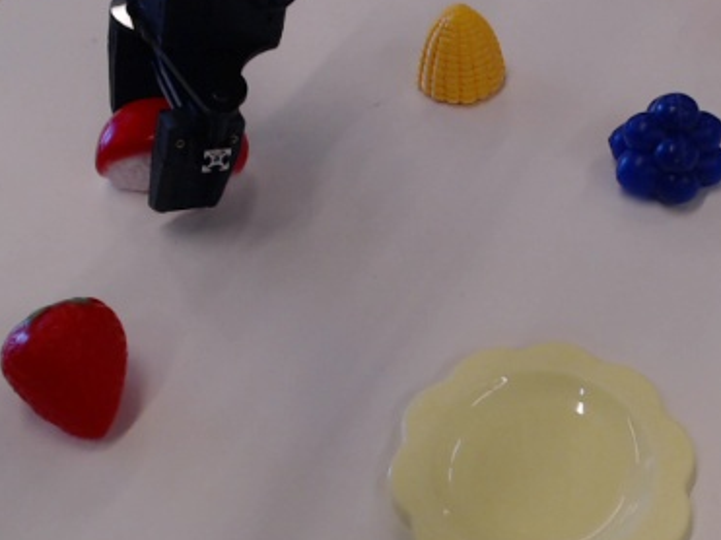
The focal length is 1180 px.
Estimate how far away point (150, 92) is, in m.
0.49
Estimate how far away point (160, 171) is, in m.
0.45
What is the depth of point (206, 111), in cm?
41.3
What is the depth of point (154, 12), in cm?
43.0
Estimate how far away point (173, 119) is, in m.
0.42
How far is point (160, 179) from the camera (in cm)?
44.8
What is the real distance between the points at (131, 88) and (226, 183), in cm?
6.9
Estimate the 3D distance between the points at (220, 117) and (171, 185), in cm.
4.1
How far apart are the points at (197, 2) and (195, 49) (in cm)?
1.9
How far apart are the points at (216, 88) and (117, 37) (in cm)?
7.3
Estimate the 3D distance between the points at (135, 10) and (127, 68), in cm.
2.6
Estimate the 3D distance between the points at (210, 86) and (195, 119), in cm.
1.4
